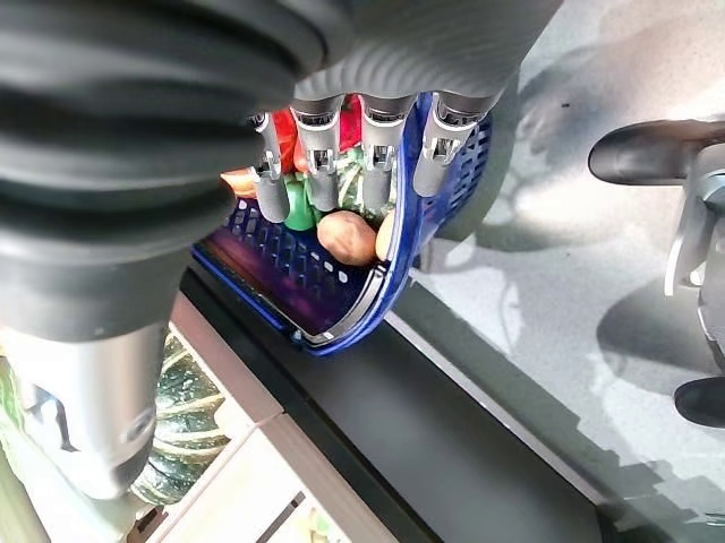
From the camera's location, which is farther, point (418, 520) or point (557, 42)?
point (557, 42)

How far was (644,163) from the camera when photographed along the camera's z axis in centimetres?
45.1

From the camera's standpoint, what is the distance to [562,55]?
1.638ft

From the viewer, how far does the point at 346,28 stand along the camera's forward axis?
6.6 cm

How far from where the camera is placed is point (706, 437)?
0.562m

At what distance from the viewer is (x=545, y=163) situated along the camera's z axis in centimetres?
55.8

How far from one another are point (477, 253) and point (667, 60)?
35.4 centimetres

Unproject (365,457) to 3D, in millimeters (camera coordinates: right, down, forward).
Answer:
(24, 193, 412)

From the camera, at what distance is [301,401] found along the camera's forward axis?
42.6 centimetres

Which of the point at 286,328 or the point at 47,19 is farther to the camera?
the point at 286,328

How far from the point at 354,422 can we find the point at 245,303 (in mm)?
206

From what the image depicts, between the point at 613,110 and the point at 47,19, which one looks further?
the point at 613,110

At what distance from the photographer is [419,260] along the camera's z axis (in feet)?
2.467

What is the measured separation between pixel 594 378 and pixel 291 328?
547 millimetres

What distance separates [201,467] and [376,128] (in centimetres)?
43.3

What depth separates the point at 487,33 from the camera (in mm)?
81

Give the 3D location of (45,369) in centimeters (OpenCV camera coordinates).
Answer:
(-5.0, 1.4, 6.1)
